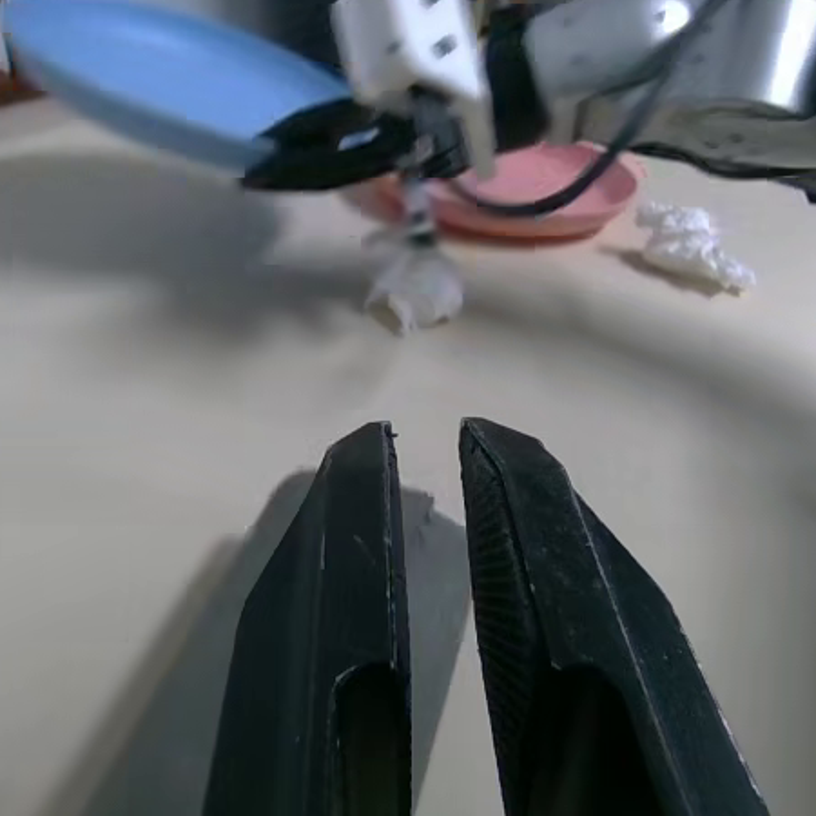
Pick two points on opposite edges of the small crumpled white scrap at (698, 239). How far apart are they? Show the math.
Real span ~ 4.3 cm
Edge pixels: (684, 278), (708, 213)
Apparent span = sqrt((708 - 684)**2 + (278 - 213)**2) = 69 px
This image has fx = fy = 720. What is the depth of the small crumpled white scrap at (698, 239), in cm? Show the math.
Depth = focal length * real span / apparent span = 720 * 4.3 / 69 = 44.9 cm
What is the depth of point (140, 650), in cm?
19.5
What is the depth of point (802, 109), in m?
0.261
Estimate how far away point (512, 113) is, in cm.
29.4
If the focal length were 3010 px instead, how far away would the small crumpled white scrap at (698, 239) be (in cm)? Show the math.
Depth = focal length * real span / apparent span = 3010 * 4.3 / 69 = 187.6 cm
